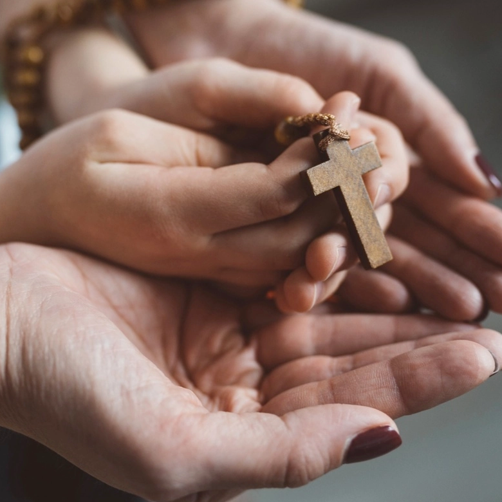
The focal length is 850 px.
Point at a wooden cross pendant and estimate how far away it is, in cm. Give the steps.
Location: (352, 195)
Opposite edges: (327, 130), (378, 266)
Size in pixels = sqrt((378 - 327)**2 + (266 - 130)**2) = 145 px
Physical size ~ 4.0 cm
Distance from the camera = focal length * physical size / size in pixels = 850 * 4.0 / 145 = 23.4 cm
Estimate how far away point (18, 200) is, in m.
0.27
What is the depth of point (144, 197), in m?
0.24
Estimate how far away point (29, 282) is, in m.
0.23
